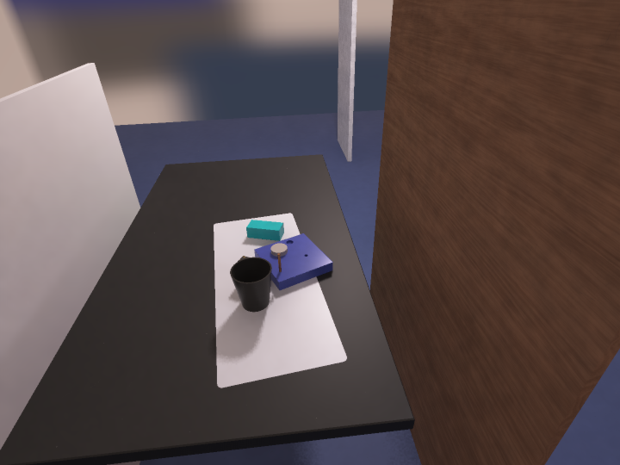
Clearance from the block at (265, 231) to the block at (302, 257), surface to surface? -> 3.2 cm
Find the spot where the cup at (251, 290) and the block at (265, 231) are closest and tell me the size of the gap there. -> 19.6 cm
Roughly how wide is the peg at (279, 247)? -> 4.0 cm
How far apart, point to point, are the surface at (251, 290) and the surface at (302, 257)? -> 19.1 cm
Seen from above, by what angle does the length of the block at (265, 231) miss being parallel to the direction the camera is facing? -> 77 deg
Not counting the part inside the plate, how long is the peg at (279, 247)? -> 1.1 cm
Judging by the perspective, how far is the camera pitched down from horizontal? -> 33 deg
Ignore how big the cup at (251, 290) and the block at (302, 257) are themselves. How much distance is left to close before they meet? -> 2.6 cm
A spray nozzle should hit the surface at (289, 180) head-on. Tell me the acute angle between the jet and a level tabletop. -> 90 deg
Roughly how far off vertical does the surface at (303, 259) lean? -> 89 deg
